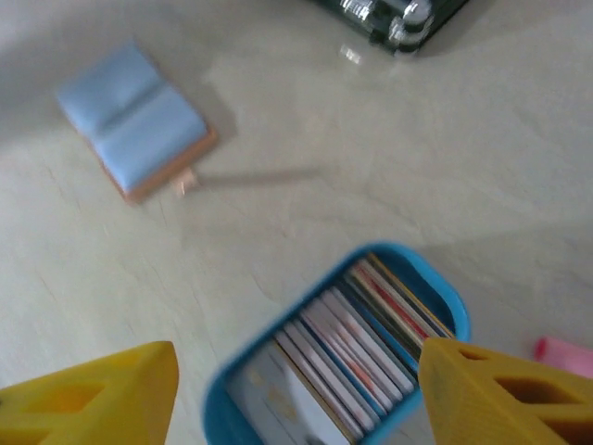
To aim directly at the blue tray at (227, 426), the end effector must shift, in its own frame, down.
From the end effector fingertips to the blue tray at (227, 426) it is 193 millimetres.
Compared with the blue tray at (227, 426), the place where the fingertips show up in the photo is higher.
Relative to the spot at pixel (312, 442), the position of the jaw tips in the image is higher.
